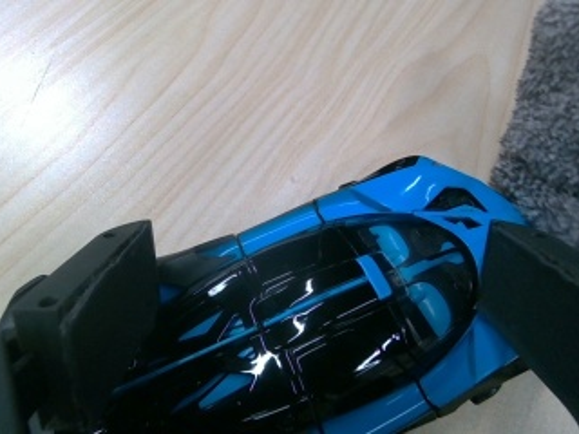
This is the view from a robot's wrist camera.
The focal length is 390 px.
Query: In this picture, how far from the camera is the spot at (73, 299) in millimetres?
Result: About 62mm from the camera.
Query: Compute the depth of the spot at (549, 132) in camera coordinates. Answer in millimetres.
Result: About 119mm.
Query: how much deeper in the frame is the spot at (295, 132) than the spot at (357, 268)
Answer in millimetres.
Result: The spot at (295, 132) is 63mm farther back.
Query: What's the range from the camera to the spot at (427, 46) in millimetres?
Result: Looks like 190mm.
